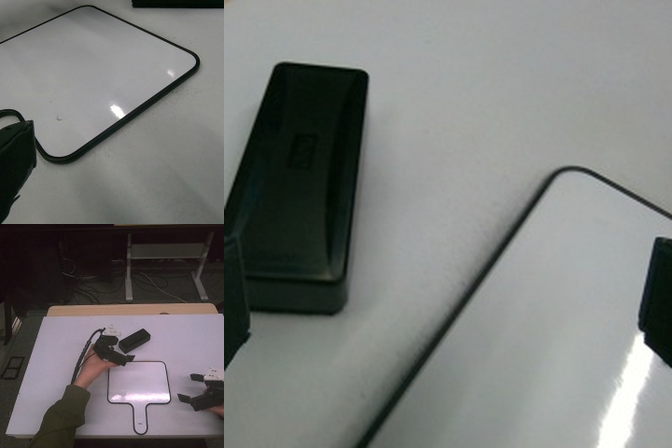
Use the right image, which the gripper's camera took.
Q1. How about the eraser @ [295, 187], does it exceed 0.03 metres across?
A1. Yep.

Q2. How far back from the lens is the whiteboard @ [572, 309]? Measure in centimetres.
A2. 17.3 centimetres.

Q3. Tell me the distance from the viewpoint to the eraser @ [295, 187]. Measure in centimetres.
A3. 16.2 centimetres.

